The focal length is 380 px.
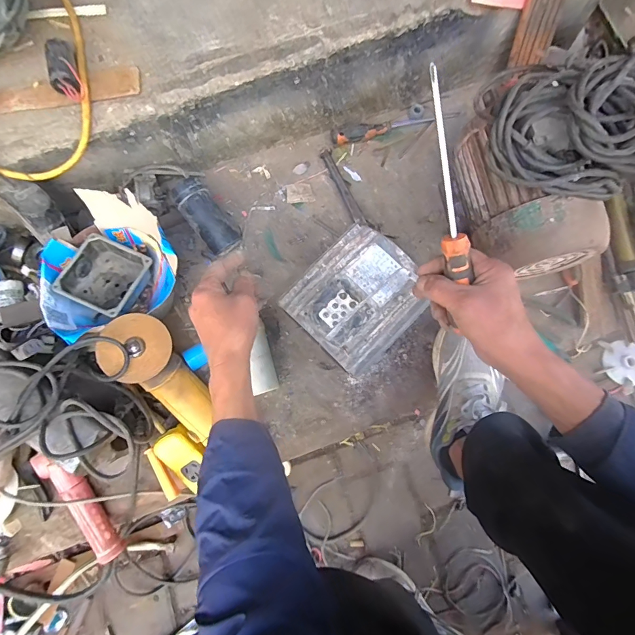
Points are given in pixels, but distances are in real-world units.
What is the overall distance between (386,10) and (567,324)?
0.572 m

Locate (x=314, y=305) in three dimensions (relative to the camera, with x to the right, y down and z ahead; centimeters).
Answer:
(-0.4, -1.6, 48.1)

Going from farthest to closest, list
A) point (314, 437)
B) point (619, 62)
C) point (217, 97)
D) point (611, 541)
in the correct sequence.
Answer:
point (314, 437)
point (217, 97)
point (619, 62)
point (611, 541)

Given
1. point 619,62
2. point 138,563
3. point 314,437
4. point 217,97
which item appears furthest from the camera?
point 138,563

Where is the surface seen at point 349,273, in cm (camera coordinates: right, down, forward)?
(4.1, -5.6, 48.6)

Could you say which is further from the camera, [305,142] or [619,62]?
[305,142]

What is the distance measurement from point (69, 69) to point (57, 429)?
18.43 inches

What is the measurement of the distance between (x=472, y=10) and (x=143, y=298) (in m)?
0.683

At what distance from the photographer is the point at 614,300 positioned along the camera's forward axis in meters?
0.626

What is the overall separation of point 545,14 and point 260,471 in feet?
2.630

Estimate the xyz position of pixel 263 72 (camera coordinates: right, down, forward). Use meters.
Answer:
(-0.077, -0.351, 0.540)

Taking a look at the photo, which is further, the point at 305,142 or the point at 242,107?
the point at 305,142

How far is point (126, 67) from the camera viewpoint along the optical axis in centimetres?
54.0

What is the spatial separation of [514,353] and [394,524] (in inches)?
22.49

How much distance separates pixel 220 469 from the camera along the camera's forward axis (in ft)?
1.144

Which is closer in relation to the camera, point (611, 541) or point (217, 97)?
point (611, 541)

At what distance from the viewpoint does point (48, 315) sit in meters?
0.546

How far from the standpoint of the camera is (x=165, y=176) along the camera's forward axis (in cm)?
67.6

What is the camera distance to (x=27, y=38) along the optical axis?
1.796 ft

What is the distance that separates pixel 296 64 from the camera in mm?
548

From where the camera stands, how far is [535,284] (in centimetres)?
67.1

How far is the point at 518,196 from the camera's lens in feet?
1.681

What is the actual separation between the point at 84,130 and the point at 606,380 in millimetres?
1056
